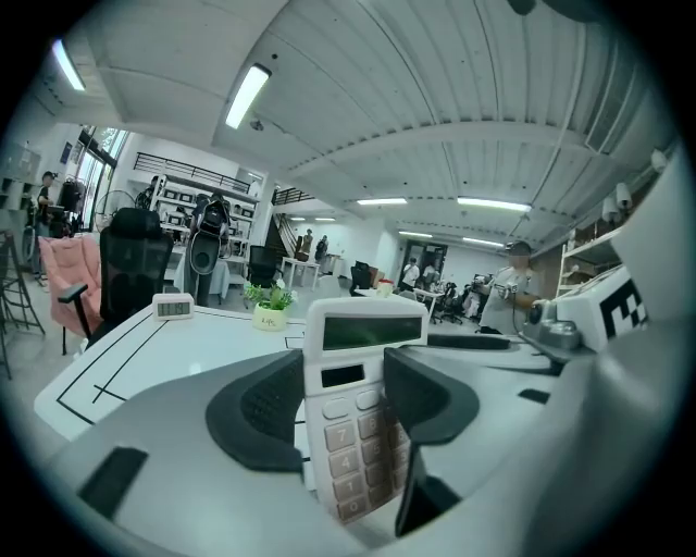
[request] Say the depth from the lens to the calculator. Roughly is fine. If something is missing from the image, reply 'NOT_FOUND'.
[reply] The calculator sits about 7cm away.
